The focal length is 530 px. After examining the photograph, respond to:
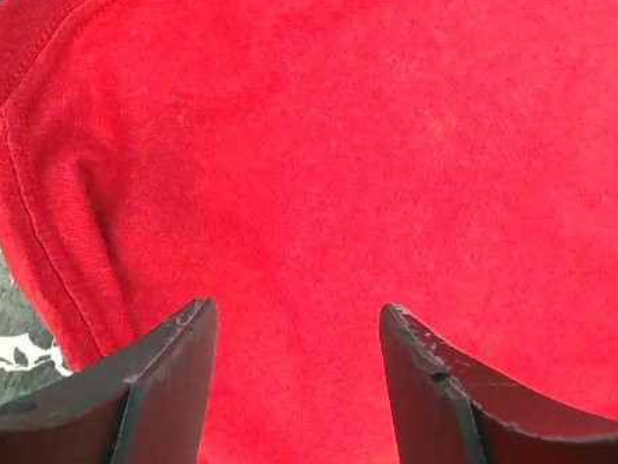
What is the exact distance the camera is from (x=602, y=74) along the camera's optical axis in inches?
11.23

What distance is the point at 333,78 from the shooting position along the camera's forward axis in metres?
0.225

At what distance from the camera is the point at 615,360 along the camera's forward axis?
0.996 ft

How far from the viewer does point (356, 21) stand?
22.7cm

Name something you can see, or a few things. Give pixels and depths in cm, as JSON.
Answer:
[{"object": "sleeve hem", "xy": [2, 112], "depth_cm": 16.7}]

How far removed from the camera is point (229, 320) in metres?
0.213

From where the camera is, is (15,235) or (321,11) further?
(321,11)

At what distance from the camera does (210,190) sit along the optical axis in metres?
0.207

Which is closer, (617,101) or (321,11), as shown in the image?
(321,11)

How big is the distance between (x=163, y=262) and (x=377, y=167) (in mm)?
101

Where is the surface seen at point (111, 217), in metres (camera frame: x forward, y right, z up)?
(0.192, -0.072, 0.005)

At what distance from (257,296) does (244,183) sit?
46 millimetres

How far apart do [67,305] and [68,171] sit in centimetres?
4.6

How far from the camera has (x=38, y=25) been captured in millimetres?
172

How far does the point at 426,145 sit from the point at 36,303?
17.3cm

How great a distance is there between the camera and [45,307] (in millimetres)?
177

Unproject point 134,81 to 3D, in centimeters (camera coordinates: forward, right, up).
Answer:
(19.2, -6.3, 5.4)

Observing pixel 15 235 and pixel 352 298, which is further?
pixel 352 298
